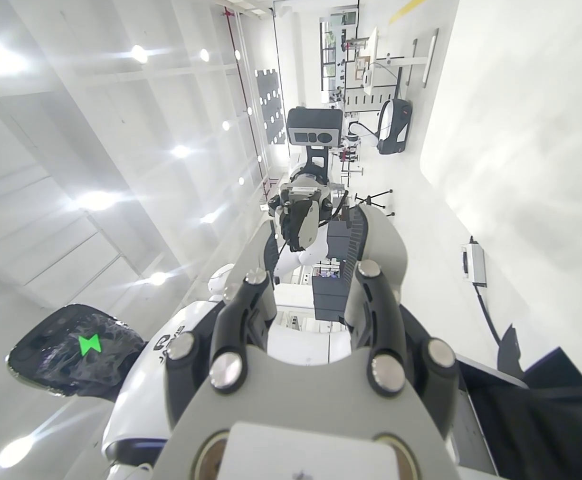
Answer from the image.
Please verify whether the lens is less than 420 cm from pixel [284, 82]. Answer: no
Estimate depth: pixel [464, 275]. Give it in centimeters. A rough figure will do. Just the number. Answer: 135
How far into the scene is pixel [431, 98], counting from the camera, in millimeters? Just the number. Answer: 1900
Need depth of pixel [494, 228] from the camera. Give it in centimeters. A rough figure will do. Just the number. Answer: 31
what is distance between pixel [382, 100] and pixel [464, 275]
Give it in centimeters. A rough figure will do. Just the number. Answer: 285
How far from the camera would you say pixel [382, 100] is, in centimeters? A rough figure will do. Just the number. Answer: 291
